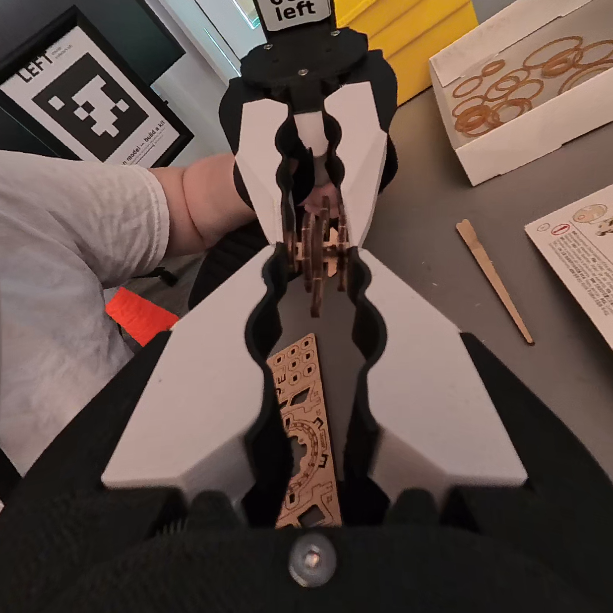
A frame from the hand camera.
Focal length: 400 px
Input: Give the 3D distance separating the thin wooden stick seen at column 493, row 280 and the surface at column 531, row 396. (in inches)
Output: about 6.0 inches
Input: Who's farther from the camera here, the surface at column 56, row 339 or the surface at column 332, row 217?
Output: the surface at column 56, row 339
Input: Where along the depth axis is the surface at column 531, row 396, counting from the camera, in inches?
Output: about 3.0 inches
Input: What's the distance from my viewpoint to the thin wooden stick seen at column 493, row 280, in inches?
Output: about 8.4 inches
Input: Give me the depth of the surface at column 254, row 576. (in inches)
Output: about 2.0 inches
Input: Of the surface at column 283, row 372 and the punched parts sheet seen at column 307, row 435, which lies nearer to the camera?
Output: the punched parts sheet seen at column 307, row 435
